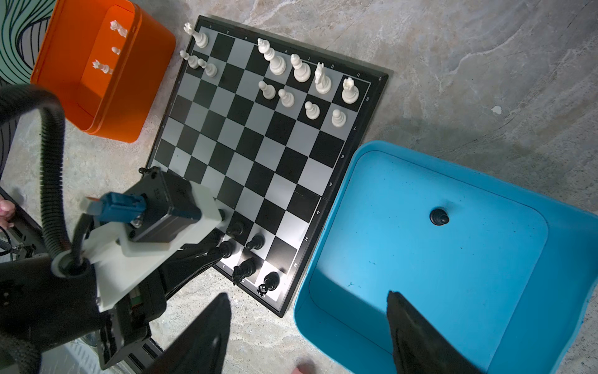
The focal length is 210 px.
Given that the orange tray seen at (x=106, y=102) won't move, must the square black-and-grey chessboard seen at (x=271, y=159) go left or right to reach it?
left
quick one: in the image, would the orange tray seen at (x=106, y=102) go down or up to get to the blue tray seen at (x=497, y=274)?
down
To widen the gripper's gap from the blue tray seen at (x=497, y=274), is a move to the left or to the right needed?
left
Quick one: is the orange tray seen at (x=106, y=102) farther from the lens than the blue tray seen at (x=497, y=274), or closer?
farther
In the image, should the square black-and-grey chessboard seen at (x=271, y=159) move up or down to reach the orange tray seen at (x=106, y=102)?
up
